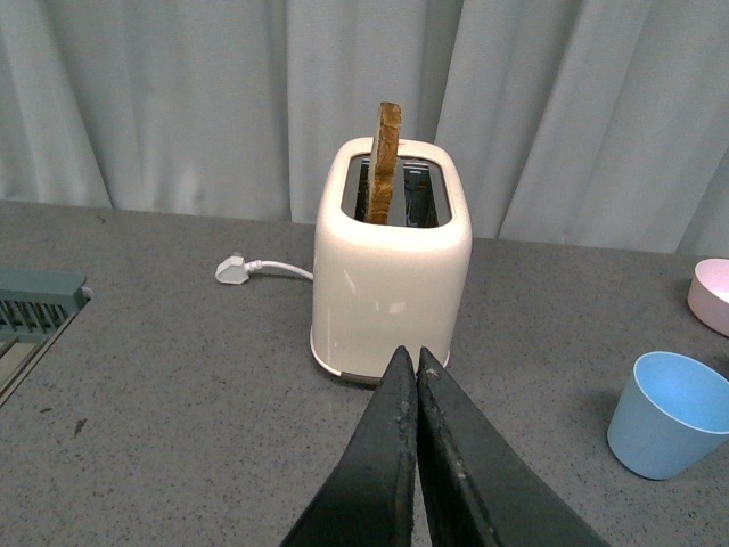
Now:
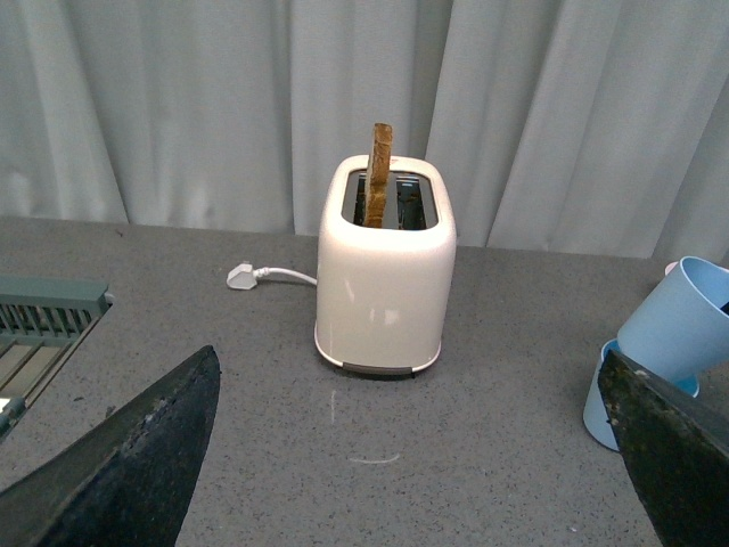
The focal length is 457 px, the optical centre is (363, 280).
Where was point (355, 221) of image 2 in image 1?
[357, 214]
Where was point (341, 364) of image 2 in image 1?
[339, 373]
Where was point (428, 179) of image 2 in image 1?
[440, 166]
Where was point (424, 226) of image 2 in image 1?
[435, 221]
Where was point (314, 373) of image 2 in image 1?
[310, 381]
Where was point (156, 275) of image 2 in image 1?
[139, 266]
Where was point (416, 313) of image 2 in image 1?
[424, 321]
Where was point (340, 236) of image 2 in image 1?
[339, 232]
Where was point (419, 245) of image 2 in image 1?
[430, 245]
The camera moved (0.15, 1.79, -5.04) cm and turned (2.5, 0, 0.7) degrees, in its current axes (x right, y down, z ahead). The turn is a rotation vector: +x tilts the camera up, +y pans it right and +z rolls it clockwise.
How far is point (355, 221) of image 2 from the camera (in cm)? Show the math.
In image 1: (357, 214)
Lens distortion: small
Corrected for the turn = (357, 214) rotated by (-2.5, 0, -0.7) degrees = (356, 234)
Shift in y = 234 - 221 = 13 px
Pixels from centre = 234 - 280 = -46 px
Depth = (focal length · move down - pixels from centre · move ahead) / shift = (457 · 1.79 - (-46) · (-5.04)) / 13 = (818.03 - 231.84) / 13 = 586.19 / 13 = 45.1 cm
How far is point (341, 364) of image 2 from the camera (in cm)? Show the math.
In image 1: (339, 373)
Lens distortion: small
Corrected for the turn = (339, 373) rotated by (-2.5, 0, -0.7) degrees = (340, 394)
Shift in y = 394 - 364 = 30 px
Pixels from centre = 394 - 280 = 114 px
Depth = (focal length · move down - pixels from centre · move ahead) / shift = (457 · 1.79 - 114 · (-5.04)) / 30 = (818.03 - (-574.56)) / 30 = 1392.59 / 30 = 46.4 cm
